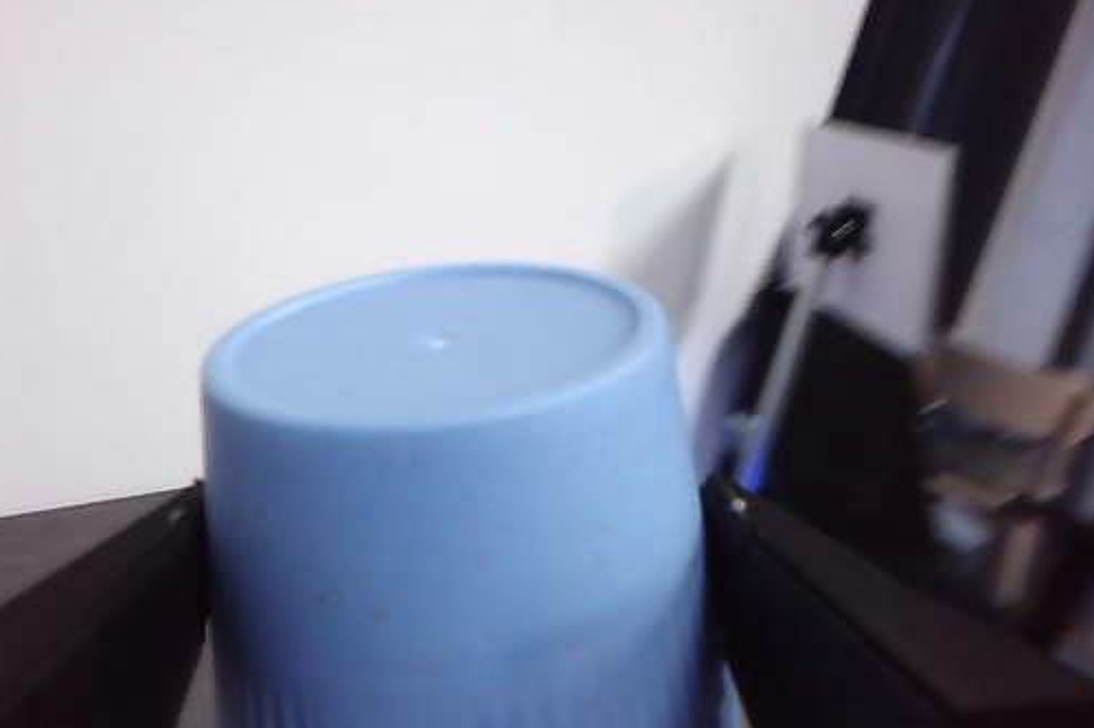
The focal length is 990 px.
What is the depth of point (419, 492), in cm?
9.7
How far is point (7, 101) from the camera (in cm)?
62.8
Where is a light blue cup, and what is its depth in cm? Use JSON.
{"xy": [443, 419], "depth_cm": 9.7}
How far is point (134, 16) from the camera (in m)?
0.660
